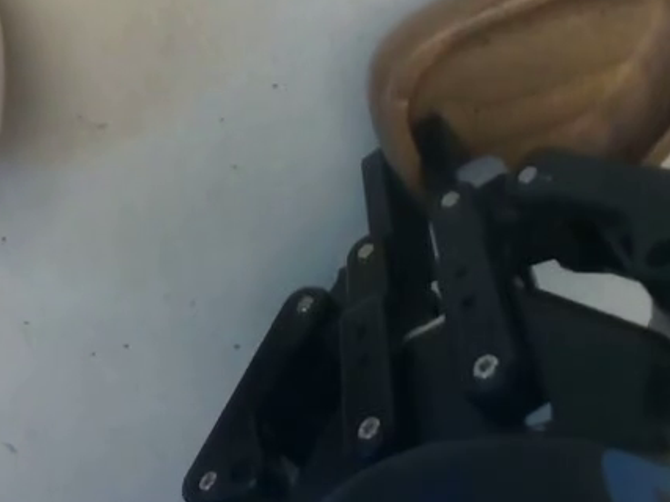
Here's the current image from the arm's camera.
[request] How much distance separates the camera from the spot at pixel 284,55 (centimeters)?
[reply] Approximately 26.5 centimeters
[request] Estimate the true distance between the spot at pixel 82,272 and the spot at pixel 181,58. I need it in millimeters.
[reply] Approximately 81 millimeters
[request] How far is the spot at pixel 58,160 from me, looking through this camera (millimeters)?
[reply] Approximately 284 millimeters
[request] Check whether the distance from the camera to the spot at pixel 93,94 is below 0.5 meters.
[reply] Yes
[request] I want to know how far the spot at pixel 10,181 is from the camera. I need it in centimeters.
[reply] Approximately 28.7 centimeters
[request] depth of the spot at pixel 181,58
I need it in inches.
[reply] Approximately 10.5 inches
